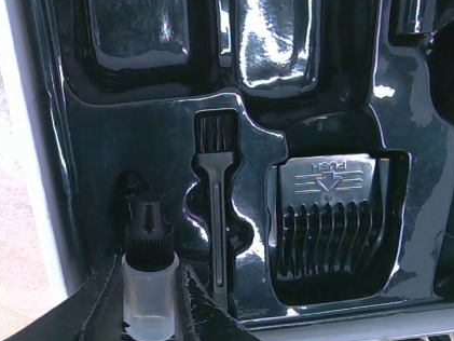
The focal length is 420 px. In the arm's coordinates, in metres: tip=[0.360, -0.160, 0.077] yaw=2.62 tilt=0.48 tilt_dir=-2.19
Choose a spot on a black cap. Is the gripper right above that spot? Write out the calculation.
Black cap: at (149, 242)
Where the gripper would land: (148, 269)
Gap right in the picture ≈ 0.001 m
Gap up in the picture ≈ 0.014 m
Picture right, in the arm's axes = (cos(yaw), sin(yaw)) = (cos(2.62), sin(2.62)) = (-0.867, 0.498)
Picture up, in the arm's axes = (-sin(yaw), cos(yaw)) = (-0.498, -0.867)
Move = gap right × picture right + gap up × picture up = 0.001 × (-0.867, 0.498) + 0.014 × (-0.498, -0.867) = (-0.008, -0.012) m
Target = tip + move = (0.360, -0.160) + (-0.008, -0.012) = (0.352, -0.172) m
Distance to move = √((-0.008)² + (-0.012)²) = 0.014 m
Lined up (within 0.02 m)? 0.014 < 0.02, so yes
